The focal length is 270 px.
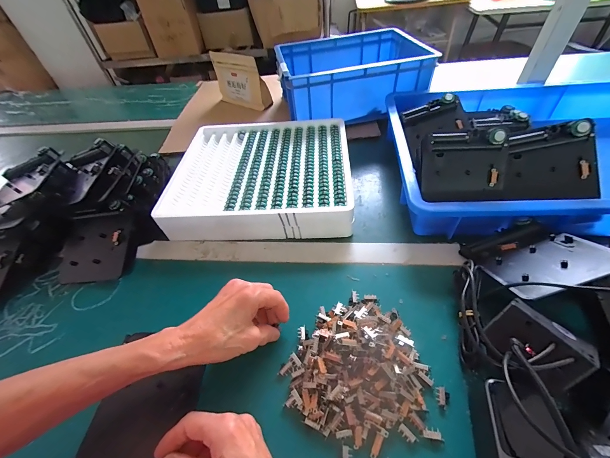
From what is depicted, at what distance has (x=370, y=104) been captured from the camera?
641 mm

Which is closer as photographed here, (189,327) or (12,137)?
(189,327)

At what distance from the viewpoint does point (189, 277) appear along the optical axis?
0.431 m

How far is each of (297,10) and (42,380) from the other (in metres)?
1.880

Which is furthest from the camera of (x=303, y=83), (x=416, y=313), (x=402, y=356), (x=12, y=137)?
(x=12, y=137)

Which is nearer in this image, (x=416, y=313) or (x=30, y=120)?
(x=416, y=313)

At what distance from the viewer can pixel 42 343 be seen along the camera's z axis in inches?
14.54

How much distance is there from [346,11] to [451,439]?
2.512 meters

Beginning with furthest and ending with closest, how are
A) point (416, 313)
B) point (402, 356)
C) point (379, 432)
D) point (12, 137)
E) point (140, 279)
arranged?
point (12, 137) → point (140, 279) → point (416, 313) → point (402, 356) → point (379, 432)

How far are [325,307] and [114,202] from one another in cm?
37.2

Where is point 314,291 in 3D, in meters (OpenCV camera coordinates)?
(0.013, 0.086, 0.376)

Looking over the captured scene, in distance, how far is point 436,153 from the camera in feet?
1.291

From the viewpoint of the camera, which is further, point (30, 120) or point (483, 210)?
point (30, 120)

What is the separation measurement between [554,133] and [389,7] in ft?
6.013

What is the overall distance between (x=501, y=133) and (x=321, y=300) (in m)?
0.323

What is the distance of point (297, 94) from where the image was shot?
0.593m

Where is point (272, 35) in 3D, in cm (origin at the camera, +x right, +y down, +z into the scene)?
(-18.5, -111.2, 157.2)

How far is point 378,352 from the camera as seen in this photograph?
11.58 inches

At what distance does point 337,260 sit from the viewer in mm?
410

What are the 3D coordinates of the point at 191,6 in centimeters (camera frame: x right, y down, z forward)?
(-69.5, -135.8, 166.8)

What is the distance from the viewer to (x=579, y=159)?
370mm

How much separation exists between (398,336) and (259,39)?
2.018 metres

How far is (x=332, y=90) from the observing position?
23.57 inches
